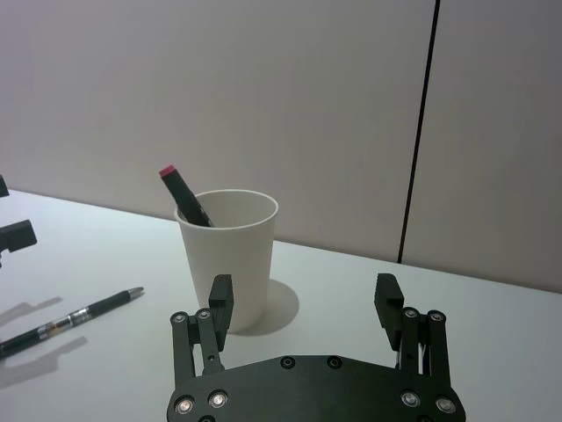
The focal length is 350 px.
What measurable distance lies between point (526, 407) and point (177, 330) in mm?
267

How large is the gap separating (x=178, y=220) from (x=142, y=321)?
125mm

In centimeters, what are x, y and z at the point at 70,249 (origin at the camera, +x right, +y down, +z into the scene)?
(-28.6, 5.1, 46.1)

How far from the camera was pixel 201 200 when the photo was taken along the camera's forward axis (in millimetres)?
326

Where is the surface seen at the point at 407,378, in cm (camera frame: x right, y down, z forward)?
(3.9, 5.3, 10.8)

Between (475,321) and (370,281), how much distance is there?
0.111m

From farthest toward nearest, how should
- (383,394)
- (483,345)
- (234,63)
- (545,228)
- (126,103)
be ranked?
(126,103), (234,63), (545,228), (483,345), (383,394)

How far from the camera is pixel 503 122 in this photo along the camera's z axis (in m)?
0.337

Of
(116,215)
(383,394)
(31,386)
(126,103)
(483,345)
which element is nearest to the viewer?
(383,394)

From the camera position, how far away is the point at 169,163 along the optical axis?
1.689ft

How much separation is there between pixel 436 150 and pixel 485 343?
196 millimetres

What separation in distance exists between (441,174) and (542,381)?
20.8 cm

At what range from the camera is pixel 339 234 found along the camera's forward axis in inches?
17.95

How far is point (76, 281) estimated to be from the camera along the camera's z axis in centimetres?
39.2

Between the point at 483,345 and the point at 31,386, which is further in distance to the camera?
the point at 483,345

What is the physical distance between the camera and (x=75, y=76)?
0.514 meters

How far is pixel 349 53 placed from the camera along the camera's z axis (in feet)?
1.200

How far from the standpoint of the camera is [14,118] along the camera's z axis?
0.599m

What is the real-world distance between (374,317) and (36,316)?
33.3cm

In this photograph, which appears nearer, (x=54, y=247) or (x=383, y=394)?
(x=383, y=394)

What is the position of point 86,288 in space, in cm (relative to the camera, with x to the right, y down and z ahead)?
(-21.7, 8.6, 37.9)

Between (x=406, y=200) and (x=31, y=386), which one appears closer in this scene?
(x=31, y=386)

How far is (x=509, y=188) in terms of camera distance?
358mm
